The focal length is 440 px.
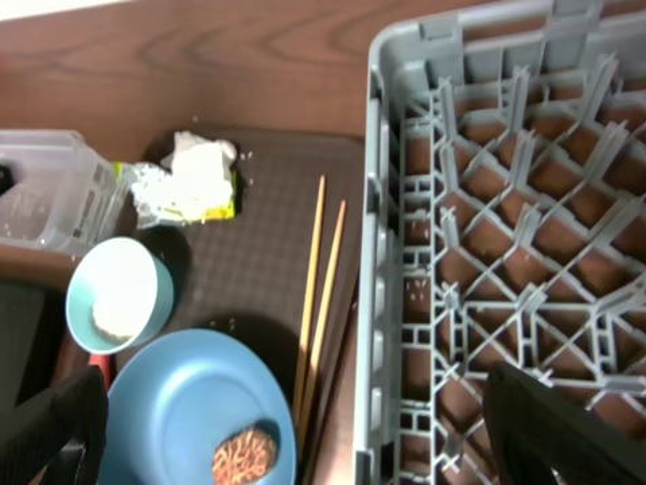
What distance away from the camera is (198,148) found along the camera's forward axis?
0.484 meters

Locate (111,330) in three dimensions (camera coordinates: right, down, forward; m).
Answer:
(-0.231, 0.096, 0.462)

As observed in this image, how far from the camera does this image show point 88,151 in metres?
0.462

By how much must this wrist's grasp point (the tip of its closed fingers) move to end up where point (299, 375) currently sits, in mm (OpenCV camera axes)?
(-16, 86, 303)

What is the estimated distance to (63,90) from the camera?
2.094 ft

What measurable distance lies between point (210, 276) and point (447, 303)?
0.794 ft

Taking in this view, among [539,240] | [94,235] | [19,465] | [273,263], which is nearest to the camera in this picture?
[19,465]

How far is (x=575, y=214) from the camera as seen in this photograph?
36.2cm

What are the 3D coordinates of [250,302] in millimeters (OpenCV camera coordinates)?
(-73, 60, 437)

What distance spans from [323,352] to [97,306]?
0.263m

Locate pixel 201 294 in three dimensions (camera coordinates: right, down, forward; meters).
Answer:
(-0.130, 0.055, 0.458)

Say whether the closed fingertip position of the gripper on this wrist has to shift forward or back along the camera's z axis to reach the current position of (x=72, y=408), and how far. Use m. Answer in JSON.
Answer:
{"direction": "back", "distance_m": 0.019}

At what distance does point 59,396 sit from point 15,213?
650 millimetres

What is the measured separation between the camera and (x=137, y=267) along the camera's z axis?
0.466 metres

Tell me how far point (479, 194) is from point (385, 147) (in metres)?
0.099

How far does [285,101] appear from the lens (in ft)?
1.630

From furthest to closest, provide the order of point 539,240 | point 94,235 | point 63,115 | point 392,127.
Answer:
point 63,115 > point 94,235 > point 392,127 > point 539,240

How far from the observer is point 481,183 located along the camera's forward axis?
395 millimetres

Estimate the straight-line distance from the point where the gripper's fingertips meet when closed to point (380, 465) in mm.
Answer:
252

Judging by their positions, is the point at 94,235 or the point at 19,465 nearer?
the point at 19,465

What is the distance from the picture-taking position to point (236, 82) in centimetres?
52.8

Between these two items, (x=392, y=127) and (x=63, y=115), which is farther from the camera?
(x=63, y=115)

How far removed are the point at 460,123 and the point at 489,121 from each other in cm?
2.4

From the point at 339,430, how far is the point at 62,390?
339 mm

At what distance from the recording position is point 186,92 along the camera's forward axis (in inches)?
21.70

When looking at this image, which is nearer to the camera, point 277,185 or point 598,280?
point 598,280

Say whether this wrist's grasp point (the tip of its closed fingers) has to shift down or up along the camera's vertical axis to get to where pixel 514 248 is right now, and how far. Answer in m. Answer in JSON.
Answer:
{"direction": "up", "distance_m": 0.029}
